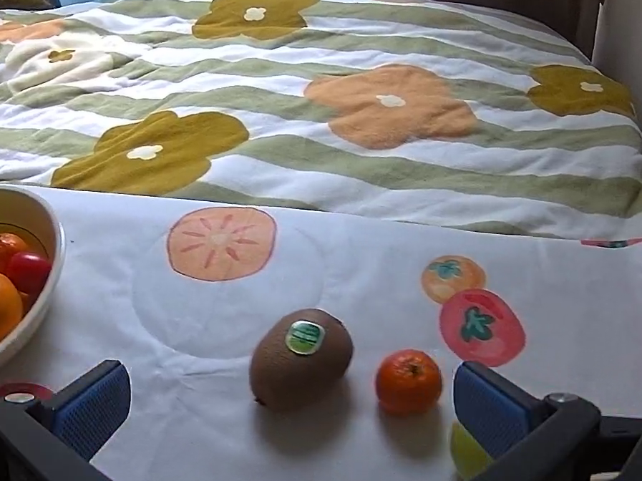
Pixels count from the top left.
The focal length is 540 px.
Input: For grasp planning, which is the physically smaller object: the brown oval kiwi located at 300,359 or the small orange mandarin located at 408,382?
Output: the small orange mandarin
Input: To reach the bowl located at 45,295, does the fruit-printed white cloth located at 210,331 need to go left or right, judging by the image?
Output: left
Input: If you use the bowl located at 45,295 as a reference, is the brown oval kiwi located at 300,359 on the left or the right in the photo?
Output: right
Input: Is the small orange mandarin located at 408,382 to the right of the brown oval kiwi located at 300,359 or to the left of it, in the image?
Output: right
Input: The small orange mandarin located at 408,382 doesn't move. Which direction in the frame, up or down, does the bowl located at 45,295 have to travel to reach it?
Output: down
